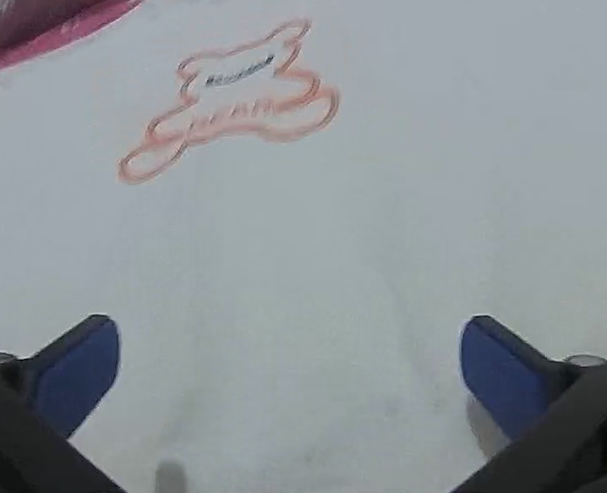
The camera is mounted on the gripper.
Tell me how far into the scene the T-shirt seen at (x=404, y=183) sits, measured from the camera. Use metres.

0.256 m

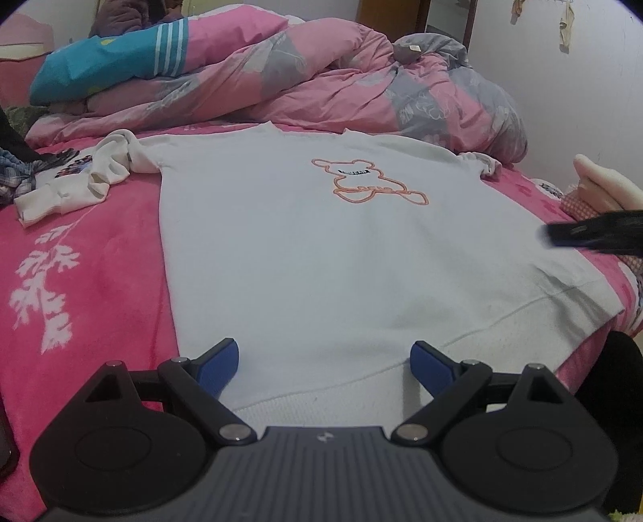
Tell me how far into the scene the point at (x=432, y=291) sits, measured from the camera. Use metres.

0.216 m

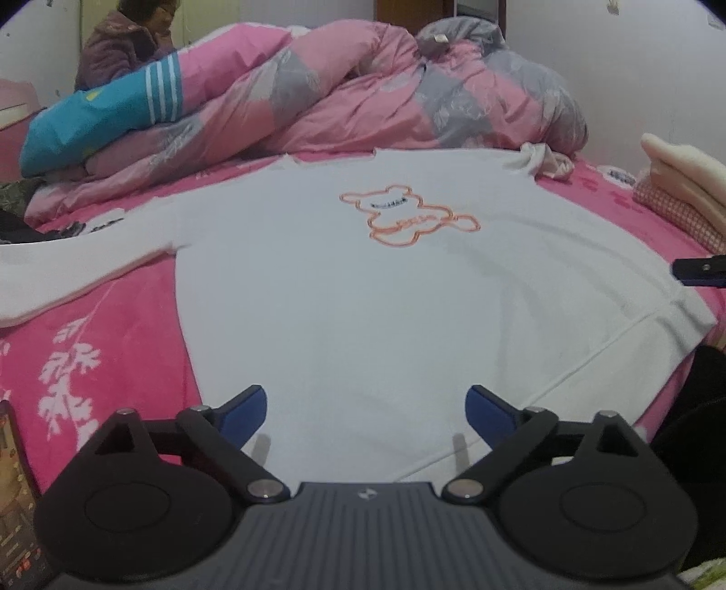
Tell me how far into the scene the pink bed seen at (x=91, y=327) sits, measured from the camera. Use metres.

0.228 m

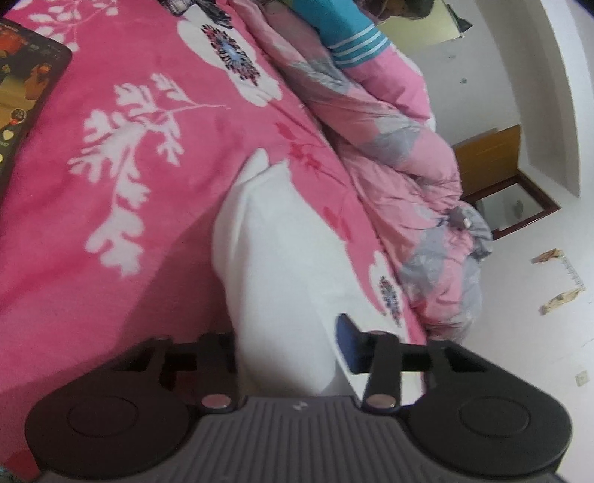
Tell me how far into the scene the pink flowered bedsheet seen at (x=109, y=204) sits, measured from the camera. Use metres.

0.105 m

